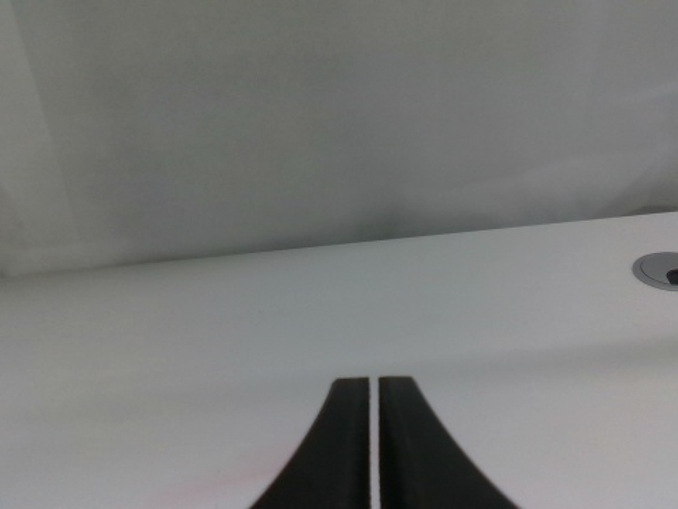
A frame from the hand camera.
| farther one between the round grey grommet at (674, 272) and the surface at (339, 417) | the round grey grommet at (674, 272) |
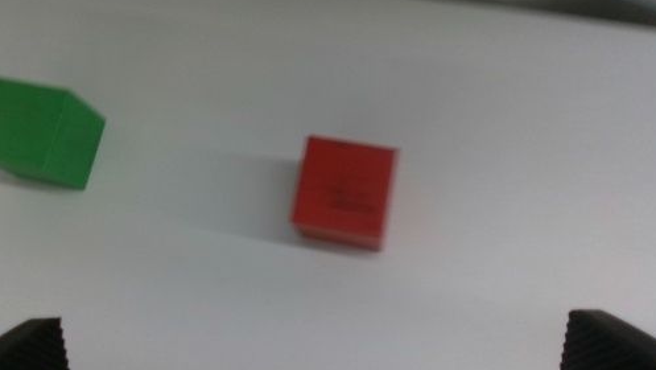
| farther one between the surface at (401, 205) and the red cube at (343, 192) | the surface at (401, 205) |
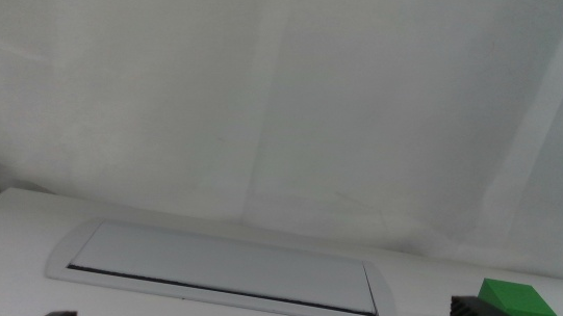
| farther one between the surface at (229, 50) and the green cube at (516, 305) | the surface at (229, 50) |
